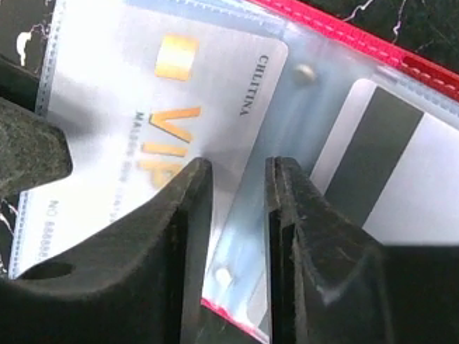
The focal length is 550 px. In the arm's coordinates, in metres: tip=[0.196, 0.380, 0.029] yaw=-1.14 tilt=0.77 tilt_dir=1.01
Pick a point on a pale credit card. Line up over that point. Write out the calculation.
Pale credit card: at (152, 89)
Going straight down, the gripper lands at: (241, 164)
Offset right in the image ~ -0.021 m
Offset up in the image ~ 0.021 m
Image right, in the arm's axes = (cos(yaw), sin(yaw)) = (cos(-1.14), sin(-1.14)) = (0.418, -0.909)
Image up, in the arm's axes = (-sin(yaw), cos(yaw)) = (0.909, 0.418)
Move = offset right * image right + offset up * image up = -0.021 * (0.418, -0.909) + 0.021 * (0.909, 0.418) = (0.010, 0.028) m
New position = tip + move = (0.196, 0.380) + (0.010, 0.028) = (0.206, 0.408) m
Length of the move = sqrt(0.010**2 + 0.028**2) = 0.030 m
Lined up before moving (within 0.02 m)? 0.030 >= 0.02, so no
